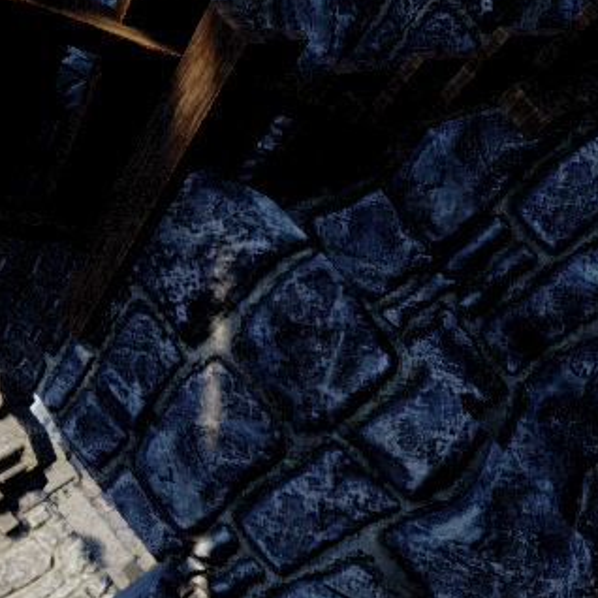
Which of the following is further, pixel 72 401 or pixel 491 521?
pixel 72 401

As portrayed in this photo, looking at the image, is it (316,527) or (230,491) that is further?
(230,491)

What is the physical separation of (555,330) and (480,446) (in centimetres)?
123

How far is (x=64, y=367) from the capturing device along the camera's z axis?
146 inches

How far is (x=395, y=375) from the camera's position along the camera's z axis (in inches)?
98.8

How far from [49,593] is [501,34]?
43.9 feet

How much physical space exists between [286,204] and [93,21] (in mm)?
1389

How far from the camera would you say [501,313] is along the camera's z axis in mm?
3499

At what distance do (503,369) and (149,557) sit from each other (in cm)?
5664

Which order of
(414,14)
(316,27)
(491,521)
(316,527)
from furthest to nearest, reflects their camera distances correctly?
(316,27), (414,14), (316,527), (491,521)

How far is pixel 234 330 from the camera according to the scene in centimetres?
271

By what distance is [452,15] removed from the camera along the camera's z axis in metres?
3.21

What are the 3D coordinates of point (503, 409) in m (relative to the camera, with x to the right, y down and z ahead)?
(1.13, 0.60, 3.18)

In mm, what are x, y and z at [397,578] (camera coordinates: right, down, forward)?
(456, 1246, 2648)

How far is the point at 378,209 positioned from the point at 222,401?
57.5 inches

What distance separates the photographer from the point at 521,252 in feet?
11.2

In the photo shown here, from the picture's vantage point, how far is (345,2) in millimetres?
3562

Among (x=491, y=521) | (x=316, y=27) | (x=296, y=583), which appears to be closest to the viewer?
(x=491, y=521)

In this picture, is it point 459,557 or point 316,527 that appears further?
point 316,527

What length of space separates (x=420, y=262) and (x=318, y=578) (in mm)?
1790

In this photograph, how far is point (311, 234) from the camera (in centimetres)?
315

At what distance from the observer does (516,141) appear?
322 centimetres

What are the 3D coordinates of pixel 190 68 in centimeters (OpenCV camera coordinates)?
(-35, -78, 211)
